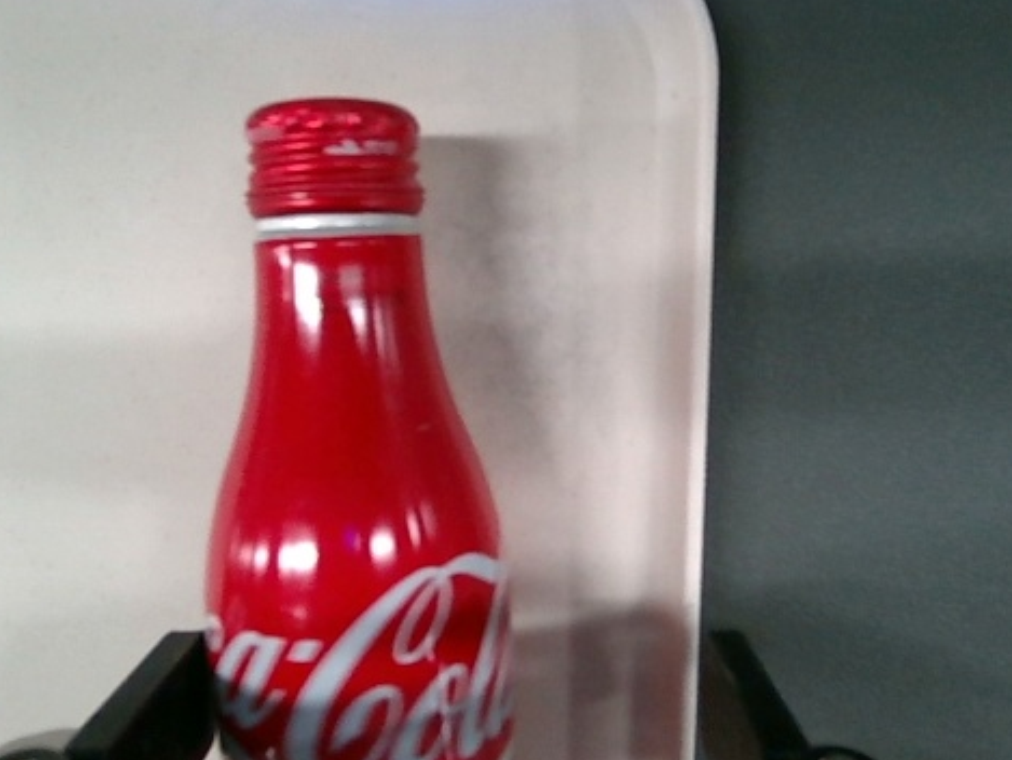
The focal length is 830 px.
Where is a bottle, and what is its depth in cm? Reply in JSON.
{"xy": [357, 588], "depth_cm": 12.2}
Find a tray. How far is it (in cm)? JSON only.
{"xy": [37, 70], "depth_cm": 16.7}
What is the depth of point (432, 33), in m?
0.163
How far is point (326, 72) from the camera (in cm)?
16.4
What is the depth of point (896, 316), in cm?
16.6
